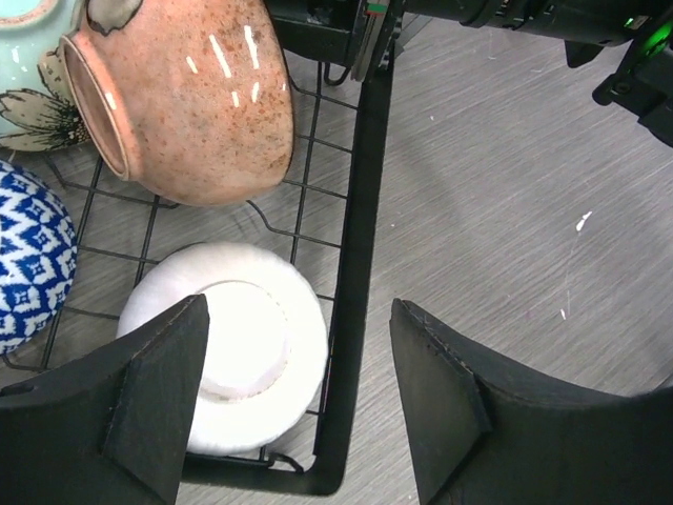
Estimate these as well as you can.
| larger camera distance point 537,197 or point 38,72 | point 537,197 |
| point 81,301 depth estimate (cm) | 26.3 |
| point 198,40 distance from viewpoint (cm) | 16.4 |
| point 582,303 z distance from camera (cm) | 39.2 |
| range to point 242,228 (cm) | 30.7 |
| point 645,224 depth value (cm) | 43.8 |
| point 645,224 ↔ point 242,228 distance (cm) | 37.4 |
